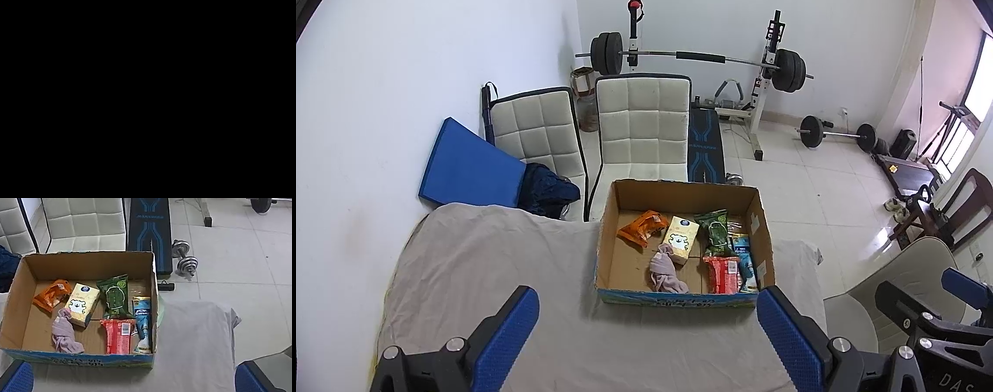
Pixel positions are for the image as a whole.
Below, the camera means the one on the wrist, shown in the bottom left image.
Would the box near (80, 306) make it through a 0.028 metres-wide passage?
Nope.
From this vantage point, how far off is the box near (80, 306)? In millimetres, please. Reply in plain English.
From the lens, the box near (80, 306) is about 553 millimetres away.
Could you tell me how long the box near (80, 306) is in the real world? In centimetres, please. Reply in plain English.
The object referred to as the box near (80, 306) is roughly 9.8 centimetres long.
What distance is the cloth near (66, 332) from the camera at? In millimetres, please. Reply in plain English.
The distance from the camera to the cloth near (66, 332) is 524 millimetres.
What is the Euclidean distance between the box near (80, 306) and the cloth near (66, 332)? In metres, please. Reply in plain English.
The actual distance between the box near (80, 306) and the cloth near (66, 332) is close to 0.069 metres.
